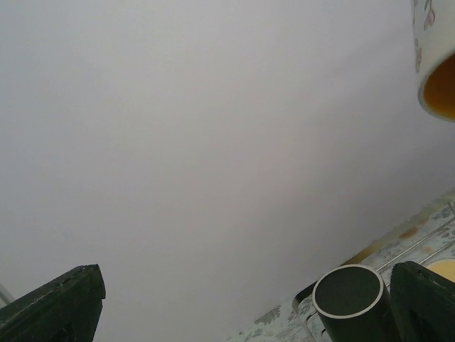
1. To sit in the horizontal centre of the image, should the cup at 351,296 move right or left?
Left
2. In which vertical direction within the image would the gripper move toward the cup at 351,296?
Down
